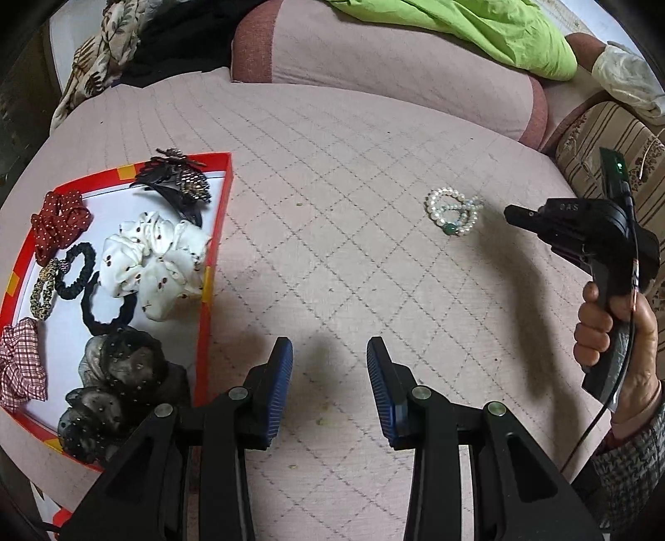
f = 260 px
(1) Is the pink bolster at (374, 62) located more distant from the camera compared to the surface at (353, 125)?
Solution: yes
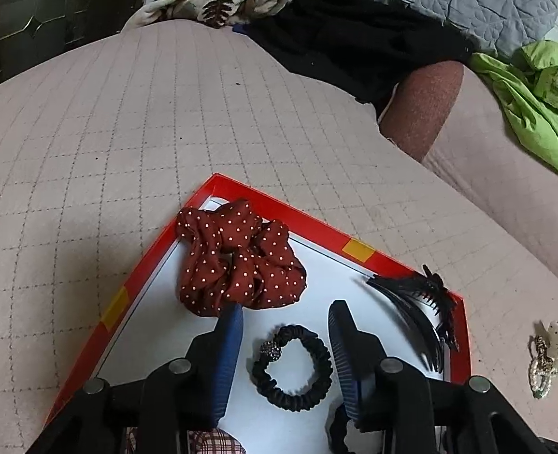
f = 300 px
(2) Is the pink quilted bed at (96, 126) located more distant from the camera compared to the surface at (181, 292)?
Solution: yes
